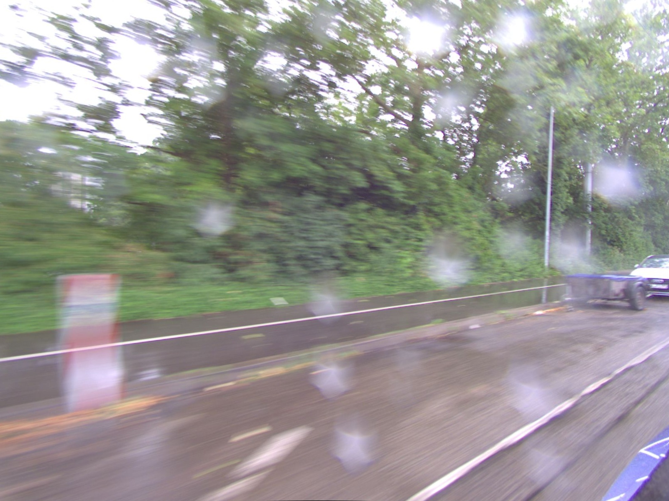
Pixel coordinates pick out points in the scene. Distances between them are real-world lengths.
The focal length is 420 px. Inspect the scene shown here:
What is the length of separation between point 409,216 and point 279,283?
6.22 m

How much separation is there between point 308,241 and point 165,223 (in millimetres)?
3253

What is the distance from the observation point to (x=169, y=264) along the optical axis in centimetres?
842

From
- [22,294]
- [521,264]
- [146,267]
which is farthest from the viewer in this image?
[521,264]

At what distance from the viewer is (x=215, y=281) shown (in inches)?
334

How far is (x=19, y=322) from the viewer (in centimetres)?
597

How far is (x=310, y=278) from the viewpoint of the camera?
10034mm

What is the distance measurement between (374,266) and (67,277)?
298 inches

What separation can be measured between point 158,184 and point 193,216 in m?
2.25

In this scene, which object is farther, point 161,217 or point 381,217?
point 381,217

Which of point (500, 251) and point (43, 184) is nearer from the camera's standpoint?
point (43, 184)

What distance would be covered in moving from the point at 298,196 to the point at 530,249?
13018 millimetres

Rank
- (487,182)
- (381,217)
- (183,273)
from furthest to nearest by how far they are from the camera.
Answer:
(487,182)
(381,217)
(183,273)

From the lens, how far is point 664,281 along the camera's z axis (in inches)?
519

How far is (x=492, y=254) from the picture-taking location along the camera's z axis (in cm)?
1648

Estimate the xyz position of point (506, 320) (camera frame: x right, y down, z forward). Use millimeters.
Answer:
(3631, 1431, 8927)

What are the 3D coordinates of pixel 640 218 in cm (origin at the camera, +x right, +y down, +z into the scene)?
(2257, -229, 3140)

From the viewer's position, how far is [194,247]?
27.8 ft

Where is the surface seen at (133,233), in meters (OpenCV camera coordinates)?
(-5.01, -0.42, 10.17)

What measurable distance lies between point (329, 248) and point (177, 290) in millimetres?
4218

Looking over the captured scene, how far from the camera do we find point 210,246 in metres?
9.42

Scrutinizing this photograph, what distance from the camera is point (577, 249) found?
24.7m

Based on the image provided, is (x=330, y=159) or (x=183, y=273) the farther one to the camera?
(x=330, y=159)
